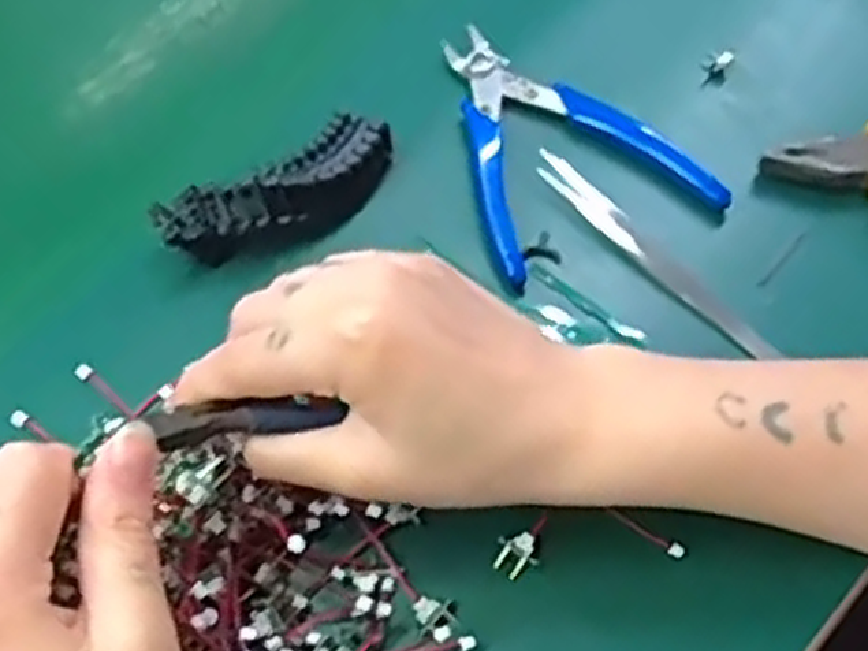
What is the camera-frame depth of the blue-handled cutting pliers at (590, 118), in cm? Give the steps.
Edge pixels: (444, 45), (728, 207)
True span across the view ≈ 13.7 cm
Span in pixels = √((728 − 444)² + (207 − 45)²) = 327 px
Focal length ≈ 1080 px
Depth = focal length × true span / span in pixels = 1080 × 13.7 / 327 = 45.2 cm
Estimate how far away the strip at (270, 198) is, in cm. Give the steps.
Edge pixels: (162, 240), (391, 129)
True span across the view ≈ 10.0 cm
Span in pixels = √((391 − 162)² + (240 − 129)²) = 254 px
Depth = focal length × true span / span in pixels = 1080 × 10.0 / 254 = 42.5 cm
